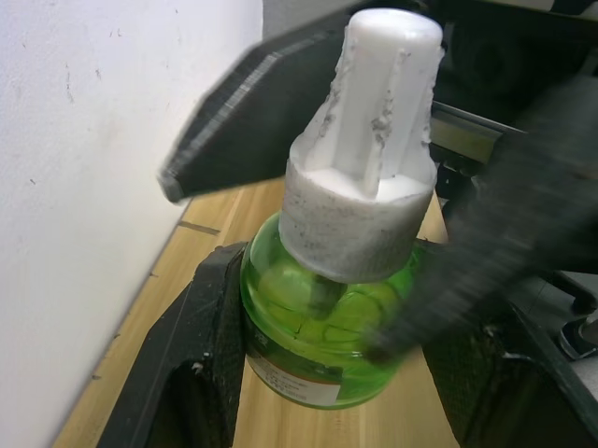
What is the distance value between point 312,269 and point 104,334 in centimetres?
32.0

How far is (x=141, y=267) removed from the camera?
36.5 centimetres

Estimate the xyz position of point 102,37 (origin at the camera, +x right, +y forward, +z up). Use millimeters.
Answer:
(-130, 251, 122)

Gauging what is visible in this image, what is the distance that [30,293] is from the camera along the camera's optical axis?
22.9cm

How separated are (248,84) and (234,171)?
0.052 feet

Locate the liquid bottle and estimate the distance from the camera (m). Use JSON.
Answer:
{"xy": [322, 322], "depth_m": 0.067}

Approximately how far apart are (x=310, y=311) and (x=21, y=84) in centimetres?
21.2

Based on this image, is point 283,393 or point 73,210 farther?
point 73,210

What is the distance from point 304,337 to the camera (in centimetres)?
6.8

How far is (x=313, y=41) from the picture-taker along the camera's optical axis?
7.2cm

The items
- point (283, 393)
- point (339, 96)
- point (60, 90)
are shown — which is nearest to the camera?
point (339, 96)

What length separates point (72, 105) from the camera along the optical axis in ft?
0.777

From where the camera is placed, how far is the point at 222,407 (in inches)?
2.45

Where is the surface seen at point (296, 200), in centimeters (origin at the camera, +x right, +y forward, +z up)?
(0.0, 6.0, 0.3)

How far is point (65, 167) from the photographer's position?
0.795ft

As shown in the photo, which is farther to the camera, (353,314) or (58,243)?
(58,243)

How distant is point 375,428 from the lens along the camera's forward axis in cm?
26.6

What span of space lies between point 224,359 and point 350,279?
0.026 meters
